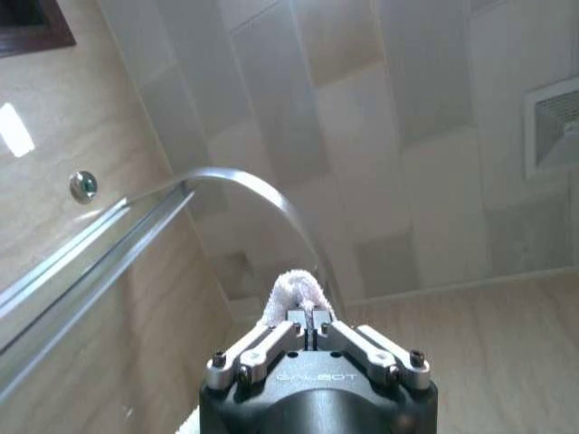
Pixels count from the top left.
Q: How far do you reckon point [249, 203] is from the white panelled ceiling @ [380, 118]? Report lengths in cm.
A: 65.2 cm
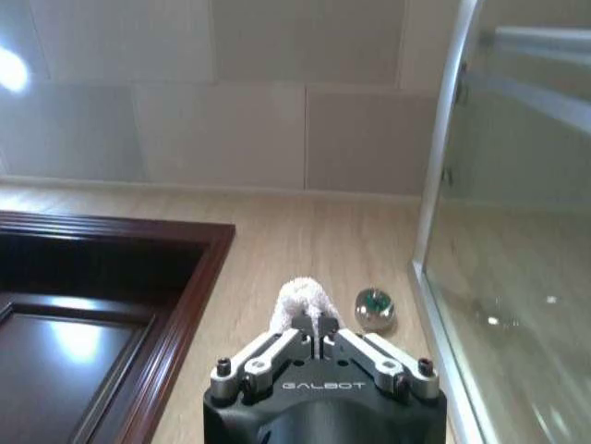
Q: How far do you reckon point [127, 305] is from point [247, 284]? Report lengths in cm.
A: 38.1 cm
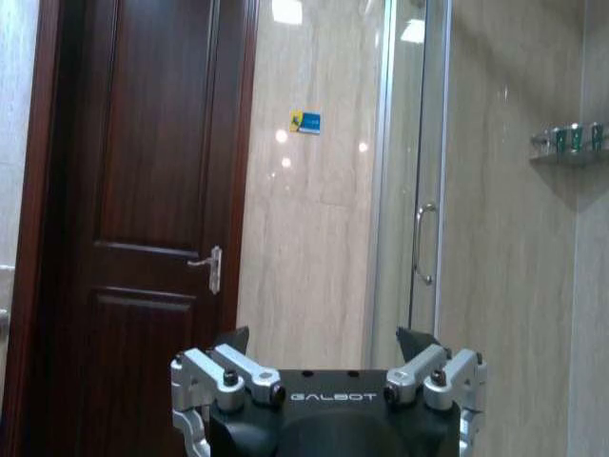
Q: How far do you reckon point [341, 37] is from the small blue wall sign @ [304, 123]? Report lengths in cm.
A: 29.7 cm
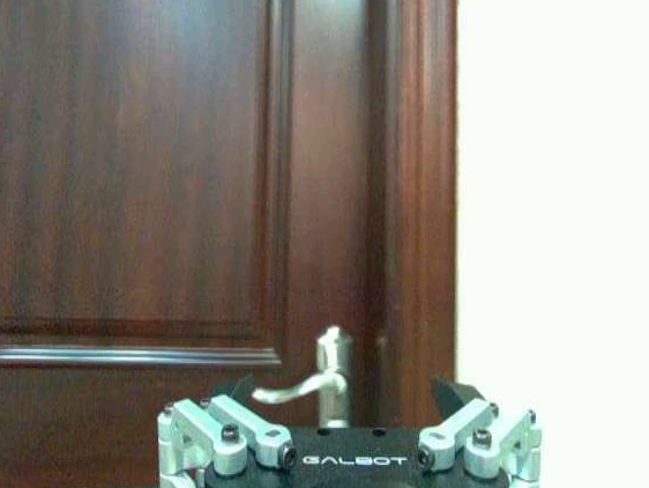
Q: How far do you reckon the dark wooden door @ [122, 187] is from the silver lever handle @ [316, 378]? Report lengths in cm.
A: 30.6 cm
